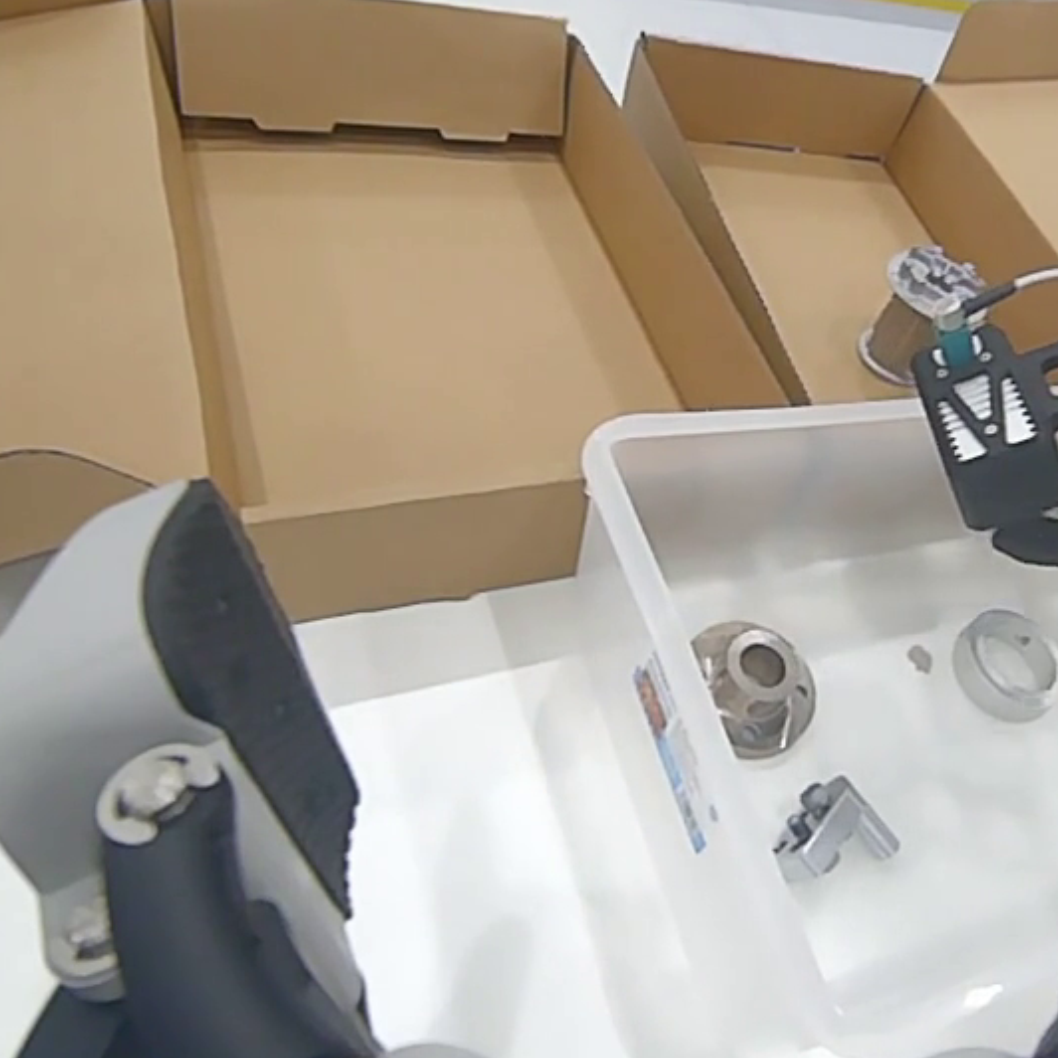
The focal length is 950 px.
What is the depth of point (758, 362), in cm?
41.9
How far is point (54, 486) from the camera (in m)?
0.257
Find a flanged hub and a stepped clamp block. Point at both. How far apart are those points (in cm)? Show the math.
Flanged hub: pixel (754, 693), depth ~ 36.7 cm
Stepped clamp block: pixel (834, 832), depth ~ 34.8 cm
Difference across the image ~ 5.5 cm
Depth difference = 36.7 - 34.8 = 1.9 cm
Distance = sqrt(difference across the image**2 + depth difference**2) = sqrt(5.5**2 + 1.9**2) = 5.8 cm
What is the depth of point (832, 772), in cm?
37.5
